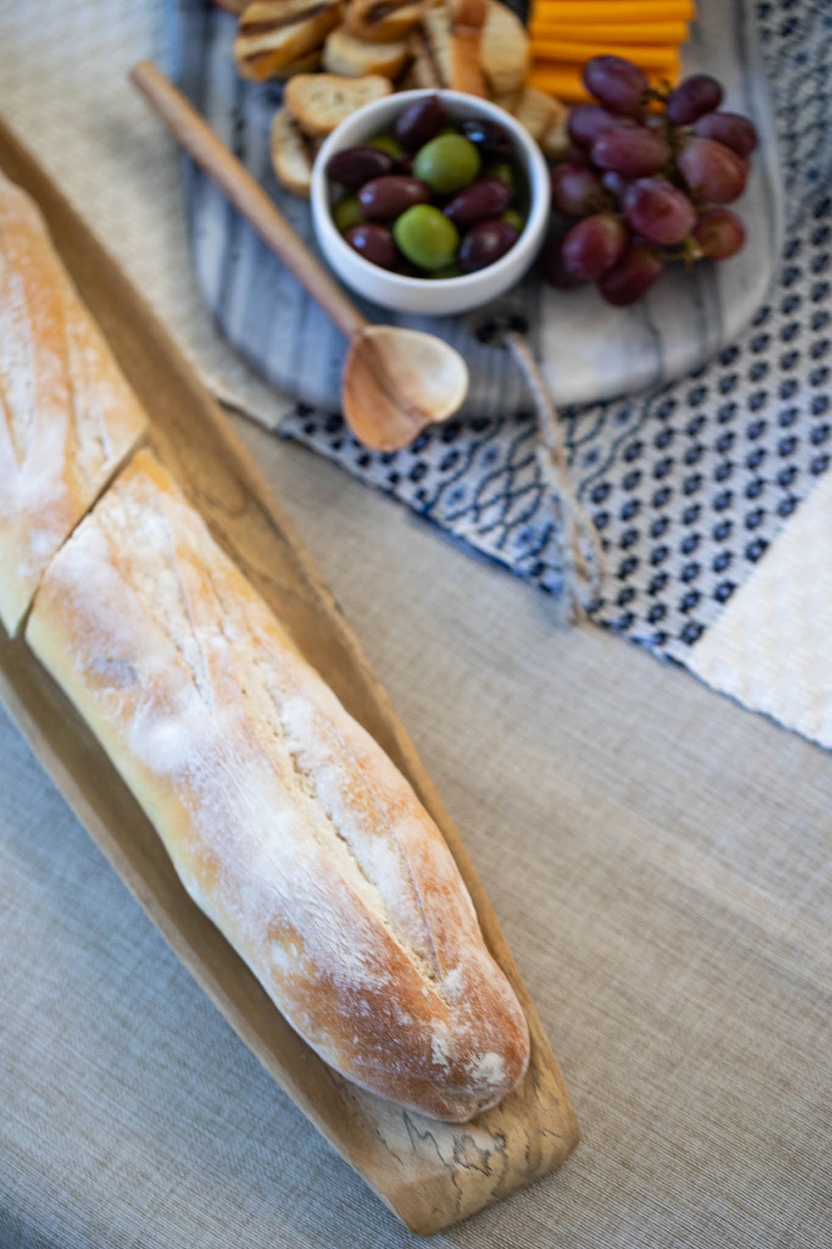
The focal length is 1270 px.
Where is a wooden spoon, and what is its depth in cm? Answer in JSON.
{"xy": [377, 354], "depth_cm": 51.2}
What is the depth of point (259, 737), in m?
0.431
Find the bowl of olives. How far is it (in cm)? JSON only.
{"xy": [430, 200], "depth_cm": 50.5}
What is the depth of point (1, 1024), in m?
0.453
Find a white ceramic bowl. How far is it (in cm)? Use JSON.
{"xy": [430, 288], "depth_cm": 49.7}
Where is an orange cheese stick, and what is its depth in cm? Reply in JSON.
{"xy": [612, 33], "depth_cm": 52.9}
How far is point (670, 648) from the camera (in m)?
0.492
